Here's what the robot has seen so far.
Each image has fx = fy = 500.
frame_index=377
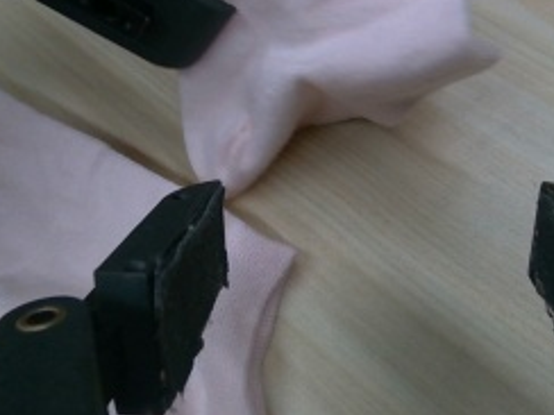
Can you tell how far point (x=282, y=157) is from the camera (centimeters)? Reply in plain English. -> Somewhere near 16 centimetres.
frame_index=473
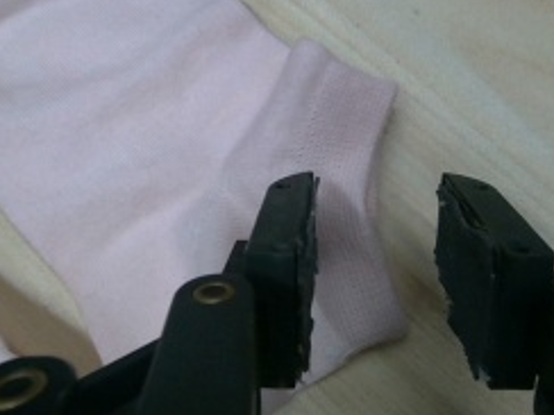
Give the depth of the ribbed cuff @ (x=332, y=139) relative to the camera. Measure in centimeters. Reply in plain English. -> Approximately 12 centimetres.
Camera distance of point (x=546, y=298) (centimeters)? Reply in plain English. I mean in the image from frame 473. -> About 7 centimetres.
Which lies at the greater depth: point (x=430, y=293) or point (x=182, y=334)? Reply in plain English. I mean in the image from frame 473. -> Point (x=430, y=293) is further.
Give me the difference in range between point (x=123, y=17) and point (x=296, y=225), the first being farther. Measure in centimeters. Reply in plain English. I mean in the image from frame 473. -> Close to 6 centimetres.
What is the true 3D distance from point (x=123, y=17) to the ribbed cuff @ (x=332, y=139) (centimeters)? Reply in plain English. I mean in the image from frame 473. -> My estimate is 7 centimetres.
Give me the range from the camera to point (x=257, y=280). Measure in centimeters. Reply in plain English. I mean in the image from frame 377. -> Looks like 15 centimetres.
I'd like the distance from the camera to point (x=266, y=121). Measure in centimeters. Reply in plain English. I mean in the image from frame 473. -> Roughly 13 centimetres from the viewpoint.
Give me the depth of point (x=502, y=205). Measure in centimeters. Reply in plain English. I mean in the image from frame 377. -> Approximately 14 centimetres.
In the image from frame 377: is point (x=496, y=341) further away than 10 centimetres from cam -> yes
